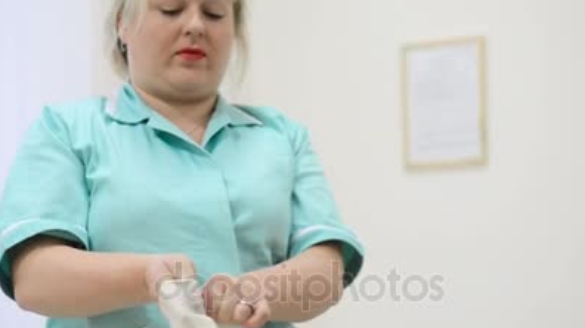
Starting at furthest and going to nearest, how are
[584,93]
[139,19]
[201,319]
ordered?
[584,93]
[139,19]
[201,319]

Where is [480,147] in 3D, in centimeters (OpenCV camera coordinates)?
(50, -5, 278)

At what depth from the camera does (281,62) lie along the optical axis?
3127 millimetres

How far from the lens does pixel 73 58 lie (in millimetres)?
2437

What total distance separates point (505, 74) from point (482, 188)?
31 centimetres

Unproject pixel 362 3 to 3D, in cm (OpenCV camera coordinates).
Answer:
(20, -46, 300)

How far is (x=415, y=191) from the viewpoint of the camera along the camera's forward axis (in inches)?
113

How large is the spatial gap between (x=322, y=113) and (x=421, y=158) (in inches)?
13.7

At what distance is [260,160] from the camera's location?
1153 mm

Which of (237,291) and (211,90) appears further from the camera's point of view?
(211,90)

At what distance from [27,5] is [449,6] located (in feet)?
3.78

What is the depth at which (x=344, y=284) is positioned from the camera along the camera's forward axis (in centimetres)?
117

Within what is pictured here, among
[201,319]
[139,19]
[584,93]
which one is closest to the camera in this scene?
[201,319]

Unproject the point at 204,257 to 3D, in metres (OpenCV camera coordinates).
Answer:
(-0.09, 0.10, 1.06)

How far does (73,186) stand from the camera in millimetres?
1047

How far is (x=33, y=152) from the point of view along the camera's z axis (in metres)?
1.06

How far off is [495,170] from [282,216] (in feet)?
5.68

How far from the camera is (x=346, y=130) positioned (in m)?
3.00

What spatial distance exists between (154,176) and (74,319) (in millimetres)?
166

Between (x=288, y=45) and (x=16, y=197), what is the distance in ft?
7.03

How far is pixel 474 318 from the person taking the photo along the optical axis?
277cm

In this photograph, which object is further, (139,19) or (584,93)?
(584,93)
